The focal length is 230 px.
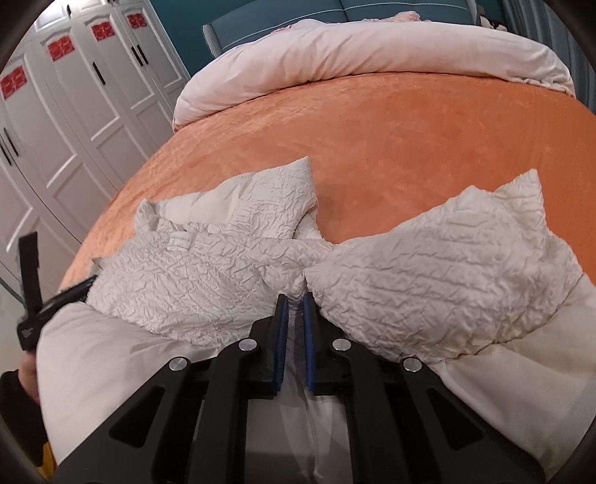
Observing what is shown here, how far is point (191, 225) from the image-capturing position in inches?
7.37

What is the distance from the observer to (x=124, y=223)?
0.362 meters

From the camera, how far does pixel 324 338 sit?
0.082 meters

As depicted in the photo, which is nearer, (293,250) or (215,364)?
(215,364)

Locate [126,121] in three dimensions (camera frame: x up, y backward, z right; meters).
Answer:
(0.793, -1.029, -1.124)

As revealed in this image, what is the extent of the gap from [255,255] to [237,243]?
0.021m

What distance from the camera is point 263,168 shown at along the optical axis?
0.276m

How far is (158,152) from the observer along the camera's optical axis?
678 millimetres

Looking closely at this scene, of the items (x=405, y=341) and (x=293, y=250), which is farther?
(x=293, y=250)

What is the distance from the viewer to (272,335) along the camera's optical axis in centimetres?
8.3

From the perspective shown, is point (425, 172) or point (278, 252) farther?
point (425, 172)

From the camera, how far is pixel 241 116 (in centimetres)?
52.7

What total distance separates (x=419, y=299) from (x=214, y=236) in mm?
140

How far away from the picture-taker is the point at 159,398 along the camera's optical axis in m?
0.049

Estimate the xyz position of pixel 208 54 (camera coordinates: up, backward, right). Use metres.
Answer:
(1.499, -1.259, -0.720)

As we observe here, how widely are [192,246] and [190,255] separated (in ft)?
0.034

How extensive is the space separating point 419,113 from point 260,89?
57.2 cm
